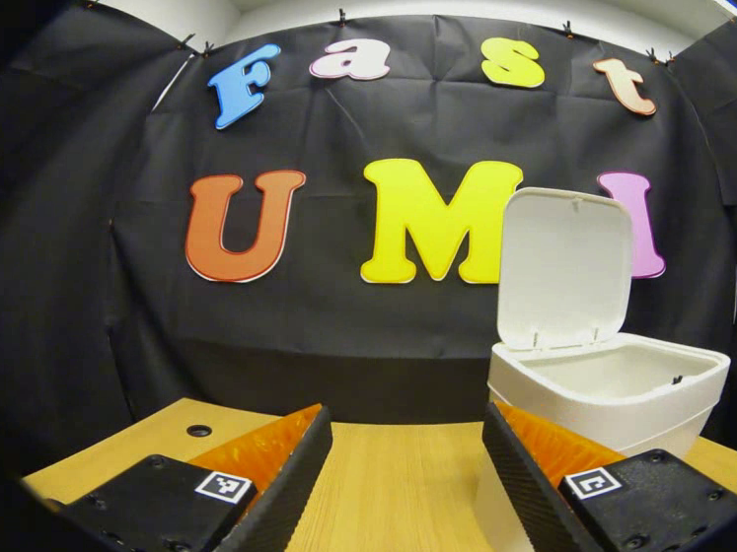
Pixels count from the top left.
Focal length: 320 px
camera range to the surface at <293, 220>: 24.6 in
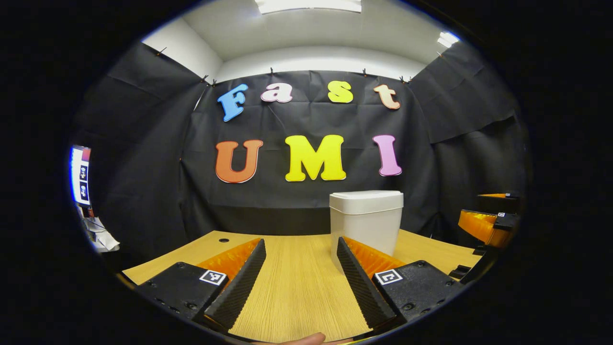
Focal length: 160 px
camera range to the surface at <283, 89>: 35.2 in
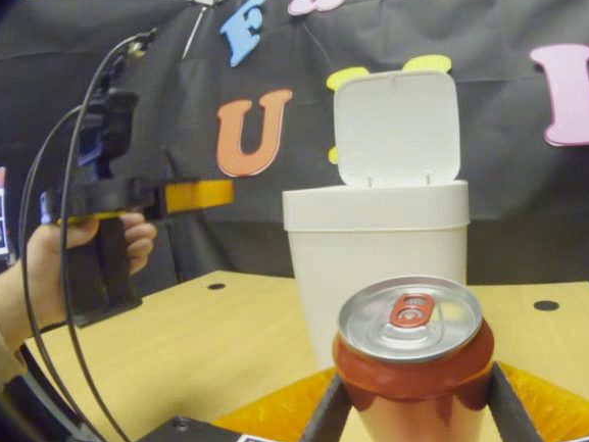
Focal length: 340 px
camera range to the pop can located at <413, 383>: 3.6 in
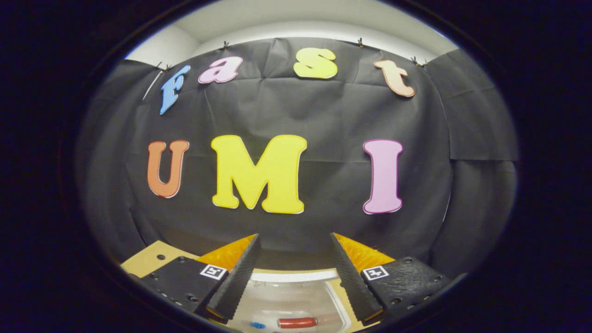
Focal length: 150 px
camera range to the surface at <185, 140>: 19.2 in
